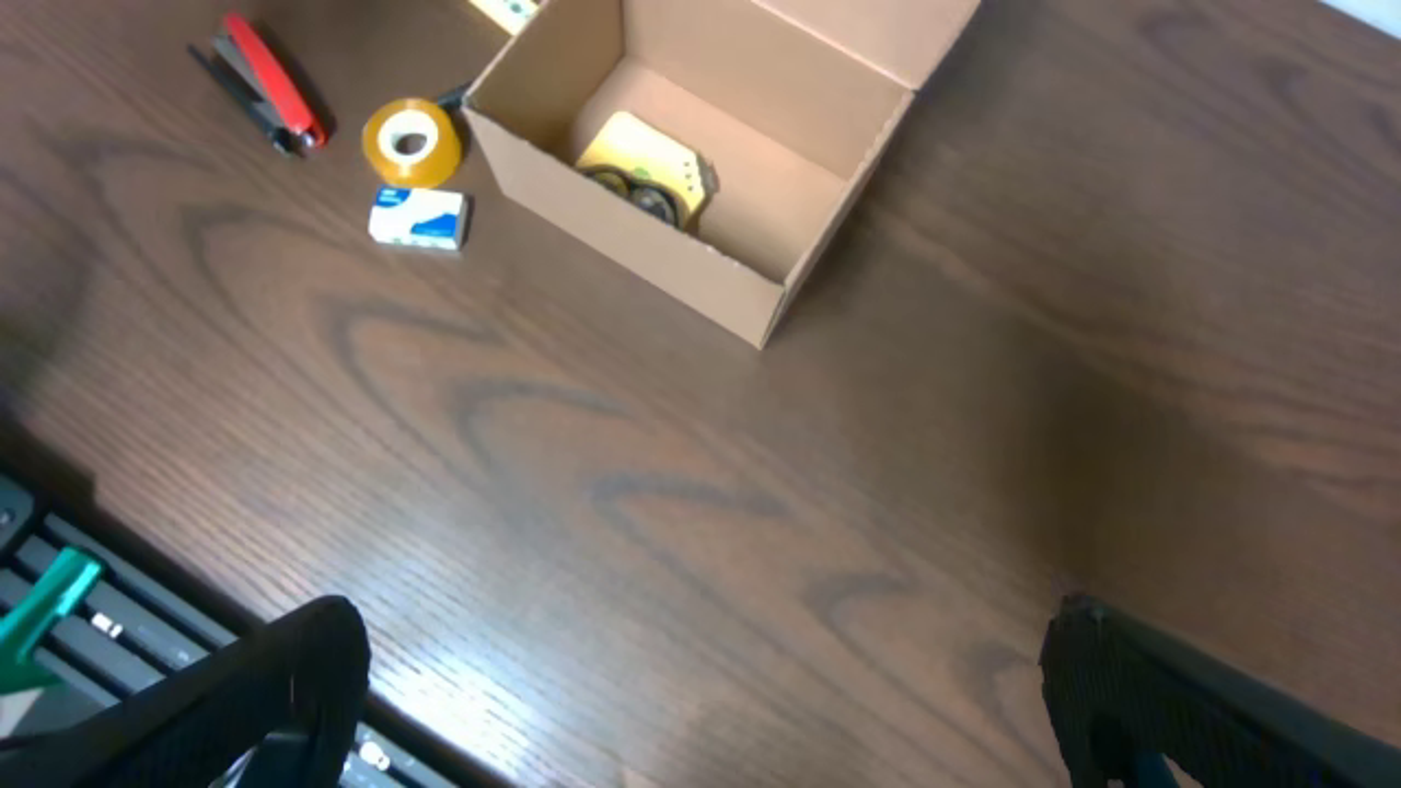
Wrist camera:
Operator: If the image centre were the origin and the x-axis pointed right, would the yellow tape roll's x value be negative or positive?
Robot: negative
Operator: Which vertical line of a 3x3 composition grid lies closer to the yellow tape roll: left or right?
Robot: left
